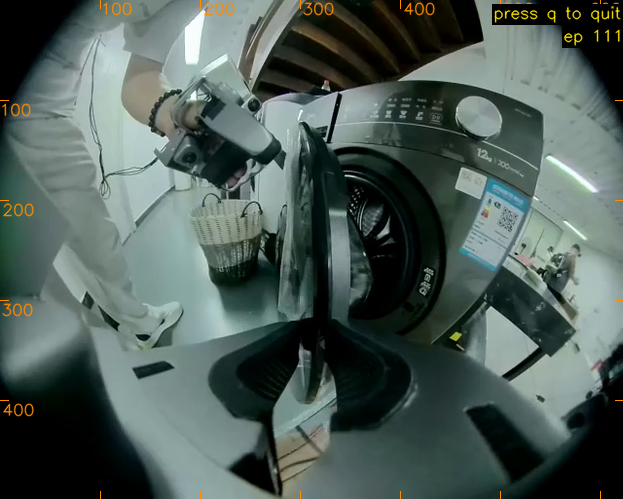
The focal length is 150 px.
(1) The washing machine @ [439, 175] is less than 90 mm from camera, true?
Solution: no
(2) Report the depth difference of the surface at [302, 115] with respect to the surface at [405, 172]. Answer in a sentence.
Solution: The extra depth of the surface at [302, 115] over the surface at [405, 172] is 169 mm.
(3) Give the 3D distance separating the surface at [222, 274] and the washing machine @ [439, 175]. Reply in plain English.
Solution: Straight-line distance, the surface at [222, 274] to the washing machine @ [439, 175]: 955 mm.
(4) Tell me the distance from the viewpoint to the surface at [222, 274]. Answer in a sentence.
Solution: From where the picture was taken, the surface at [222, 274] is about 760 mm away.
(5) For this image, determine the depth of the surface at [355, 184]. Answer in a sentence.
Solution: The surface at [355, 184] appears at a camera distance of 288 mm.
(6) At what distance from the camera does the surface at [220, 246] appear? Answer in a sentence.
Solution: Along the camera's viewing axis, the surface at [220, 246] is 660 mm out.
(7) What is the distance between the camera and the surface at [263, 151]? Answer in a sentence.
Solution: Measured from the camera, the surface at [263, 151] is 108 mm away.
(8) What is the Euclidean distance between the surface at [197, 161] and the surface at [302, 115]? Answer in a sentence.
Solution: Measured in 3D, the distance from the surface at [197, 161] to the surface at [302, 115] is 396 mm.
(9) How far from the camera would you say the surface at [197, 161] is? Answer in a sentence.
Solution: From the viewpoint of this photo, the surface at [197, 161] is 142 mm away.
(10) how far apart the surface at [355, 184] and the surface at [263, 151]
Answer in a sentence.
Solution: The surface at [263, 151] lies at a distance from the surface at [355, 184] of about 228 mm.
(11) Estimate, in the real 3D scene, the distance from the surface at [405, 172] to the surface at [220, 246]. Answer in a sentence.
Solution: Measured point to point, the surface at [405, 172] and the surface at [220, 246] are 770 mm apart.
